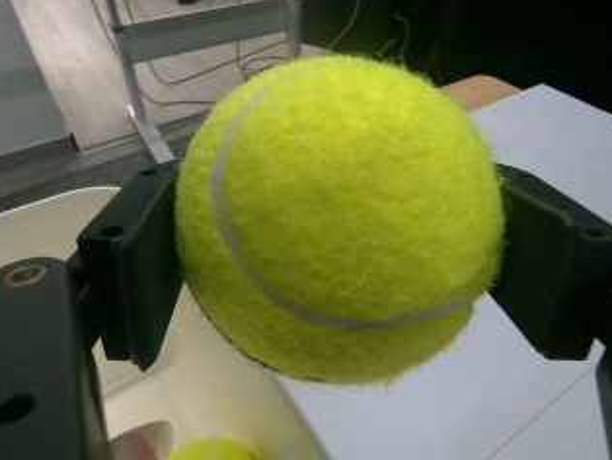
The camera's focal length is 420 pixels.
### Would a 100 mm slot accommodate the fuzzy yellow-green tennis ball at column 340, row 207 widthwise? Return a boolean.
true

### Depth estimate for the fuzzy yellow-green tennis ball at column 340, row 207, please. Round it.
Roughly 8 cm from the viewpoint.

